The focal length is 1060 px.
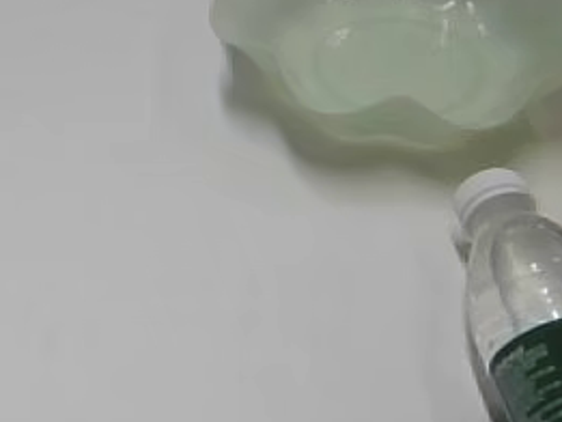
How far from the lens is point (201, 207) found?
0.514 m

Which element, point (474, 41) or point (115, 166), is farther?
point (474, 41)

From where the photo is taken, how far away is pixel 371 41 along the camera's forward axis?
620 mm

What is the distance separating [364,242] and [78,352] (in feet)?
0.475

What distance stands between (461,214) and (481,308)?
2.23 inches

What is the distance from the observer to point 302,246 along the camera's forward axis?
0.498 m

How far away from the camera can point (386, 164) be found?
0.544 meters

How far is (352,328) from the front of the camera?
0.462 m

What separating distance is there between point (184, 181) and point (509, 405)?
199 mm

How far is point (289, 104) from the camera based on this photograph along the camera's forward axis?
542 mm

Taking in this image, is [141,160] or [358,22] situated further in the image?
[358,22]

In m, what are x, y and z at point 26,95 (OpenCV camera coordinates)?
(-0.139, -0.064, 0.574)

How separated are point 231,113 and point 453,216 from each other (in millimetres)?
132

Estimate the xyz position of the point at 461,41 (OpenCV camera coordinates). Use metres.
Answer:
(0.099, -0.093, 0.620)

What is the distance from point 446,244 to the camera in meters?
0.503

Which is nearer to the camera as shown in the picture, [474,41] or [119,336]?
[119,336]

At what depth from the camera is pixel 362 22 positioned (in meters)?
0.634

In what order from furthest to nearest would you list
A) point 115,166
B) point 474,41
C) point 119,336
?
point 474,41
point 115,166
point 119,336

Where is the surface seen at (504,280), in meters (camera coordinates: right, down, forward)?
(0.089, 0.029, 0.443)

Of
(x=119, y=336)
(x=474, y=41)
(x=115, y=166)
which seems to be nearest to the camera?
(x=119, y=336)

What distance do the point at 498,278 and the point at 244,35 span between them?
207 mm

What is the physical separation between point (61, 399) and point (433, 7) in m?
0.339

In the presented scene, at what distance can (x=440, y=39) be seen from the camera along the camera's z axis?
62.2cm
